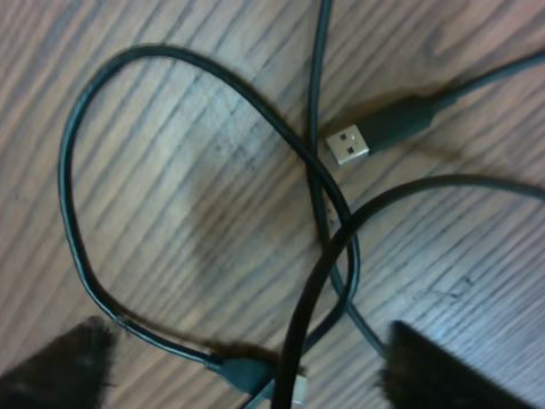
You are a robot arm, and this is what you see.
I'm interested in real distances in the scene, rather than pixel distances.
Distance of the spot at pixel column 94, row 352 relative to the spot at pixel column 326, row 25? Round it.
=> 5 in.
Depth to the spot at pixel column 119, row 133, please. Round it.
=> 6 in.
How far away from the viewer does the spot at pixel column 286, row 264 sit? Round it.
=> 6 in.
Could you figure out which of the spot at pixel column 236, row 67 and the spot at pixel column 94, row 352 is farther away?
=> The spot at pixel column 236, row 67.
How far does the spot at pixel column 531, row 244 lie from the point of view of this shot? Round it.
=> 6 in.
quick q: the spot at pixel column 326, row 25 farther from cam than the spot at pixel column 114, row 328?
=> No.
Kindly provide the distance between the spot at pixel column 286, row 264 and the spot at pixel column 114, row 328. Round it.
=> 4 in.
